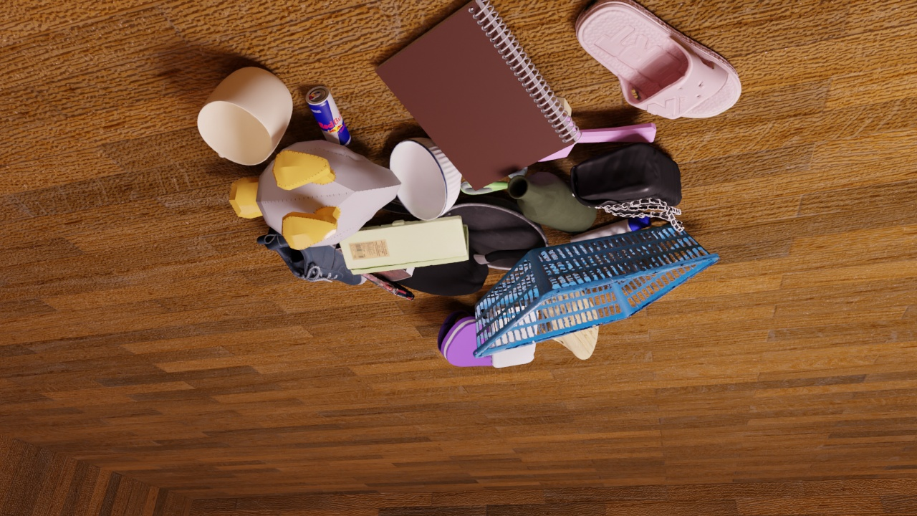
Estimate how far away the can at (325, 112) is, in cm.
88.3
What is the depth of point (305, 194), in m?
0.837
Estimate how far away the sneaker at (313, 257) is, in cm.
113.2
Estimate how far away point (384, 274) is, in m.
1.107
